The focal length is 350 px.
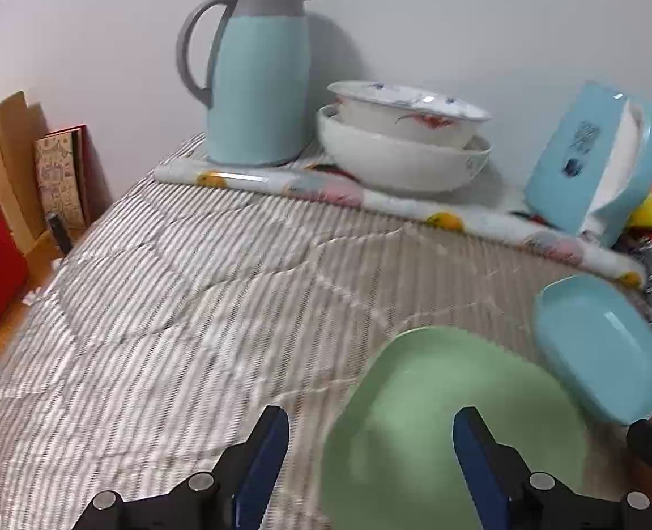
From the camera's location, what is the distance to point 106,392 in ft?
0.626

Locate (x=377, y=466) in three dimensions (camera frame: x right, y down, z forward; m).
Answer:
(0.025, 0.104, 0.157)

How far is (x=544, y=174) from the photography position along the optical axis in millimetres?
360

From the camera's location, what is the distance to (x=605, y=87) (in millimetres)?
263

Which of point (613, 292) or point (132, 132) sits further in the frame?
point (132, 132)

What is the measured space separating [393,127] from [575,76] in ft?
1.041

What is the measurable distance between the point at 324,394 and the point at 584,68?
52.9cm

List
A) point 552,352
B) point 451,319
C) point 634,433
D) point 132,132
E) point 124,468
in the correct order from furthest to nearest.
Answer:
point 132,132 > point 451,319 > point 552,352 > point 124,468 > point 634,433

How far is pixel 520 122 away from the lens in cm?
41.8

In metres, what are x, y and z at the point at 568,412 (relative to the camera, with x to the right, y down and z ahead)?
(0.143, 0.083, 0.156)

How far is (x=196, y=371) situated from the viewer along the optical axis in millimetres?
210

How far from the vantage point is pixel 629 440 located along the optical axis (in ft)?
0.352

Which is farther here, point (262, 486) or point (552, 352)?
point (552, 352)

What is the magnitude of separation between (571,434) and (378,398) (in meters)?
0.121

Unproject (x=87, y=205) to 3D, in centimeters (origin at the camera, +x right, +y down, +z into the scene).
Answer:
(-50.8, -14.9, 60.9)

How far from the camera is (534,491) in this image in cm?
5.5

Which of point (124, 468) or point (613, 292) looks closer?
point (124, 468)

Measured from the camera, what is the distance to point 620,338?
0.236 meters

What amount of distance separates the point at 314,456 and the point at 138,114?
0.608 m

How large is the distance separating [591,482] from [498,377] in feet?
0.367

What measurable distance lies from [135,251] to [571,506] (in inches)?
13.64

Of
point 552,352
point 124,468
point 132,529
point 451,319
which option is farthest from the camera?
point 451,319

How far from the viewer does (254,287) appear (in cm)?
26.7
